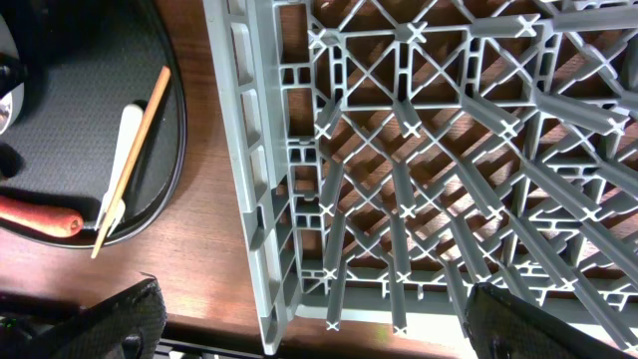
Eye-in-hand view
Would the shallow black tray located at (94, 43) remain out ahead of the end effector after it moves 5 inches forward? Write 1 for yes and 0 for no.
1
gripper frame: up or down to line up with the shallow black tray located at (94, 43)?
up
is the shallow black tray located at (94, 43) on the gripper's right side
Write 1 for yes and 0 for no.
0
